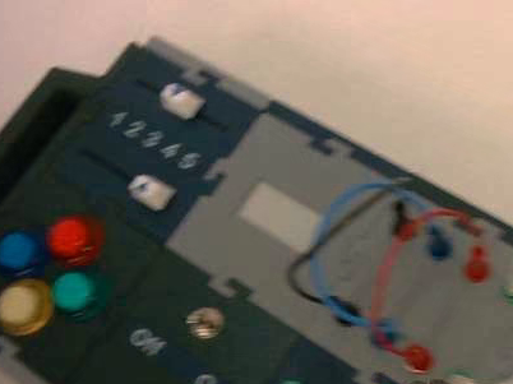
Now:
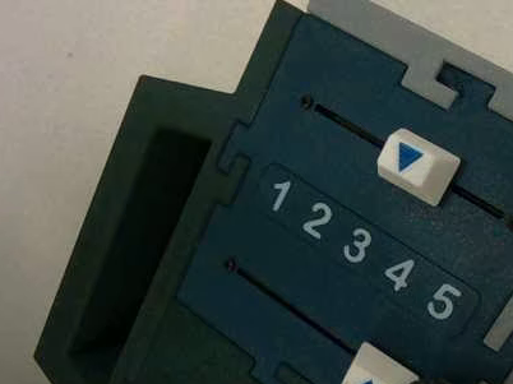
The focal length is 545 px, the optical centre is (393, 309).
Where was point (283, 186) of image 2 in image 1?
[120, 114]
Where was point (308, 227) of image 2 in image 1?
[130, 132]
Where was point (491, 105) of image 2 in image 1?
[216, 85]
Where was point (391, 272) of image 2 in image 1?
[167, 149]
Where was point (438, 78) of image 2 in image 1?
[198, 74]
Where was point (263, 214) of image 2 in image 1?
[108, 127]
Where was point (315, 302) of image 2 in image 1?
[127, 165]
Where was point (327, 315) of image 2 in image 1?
[132, 170]
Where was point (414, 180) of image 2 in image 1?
[177, 100]
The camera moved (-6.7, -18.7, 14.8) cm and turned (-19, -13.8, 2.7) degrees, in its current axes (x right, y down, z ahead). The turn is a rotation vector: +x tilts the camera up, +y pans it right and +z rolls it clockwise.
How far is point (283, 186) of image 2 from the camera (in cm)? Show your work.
In image 1: (120, 114)
Lens distortion: small
Corrected for the turn = (120, 114) rotated by (19, 13.8, -2.7) degrees = (222, -81)
Shift in y = -81 - 186 = -267 px
Pixels from centre = -81 - 309 = -390 px
Depth = (focal length * move down - pixels from centre * move ahead) / shift = (545 * (-18.7) - (-390) * 14.8) / (-267) = (-10191.5 - (-5772)) / (-267) = -4419.5 / (-267) = 16.6 cm
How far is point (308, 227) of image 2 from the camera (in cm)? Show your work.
In image 1: (130, 132)
Lens distortion: small
Corrected for the turn = (130, 132) rotated by (19, 13.8, -2.7) degrees = (235, -61)
Shift in y = -61 - 227 = -288 px
Pixels from centre = -61 - 309 = -370 px
Depth = (focal length * move down - pixels from centre * move ahead) / shift = (545 * (-18.7) - (-370) * 14.8) / (-288) = (-10191.5 - (-5476)) / (-288) = -4715.5 / (-288) = 16.4 cm
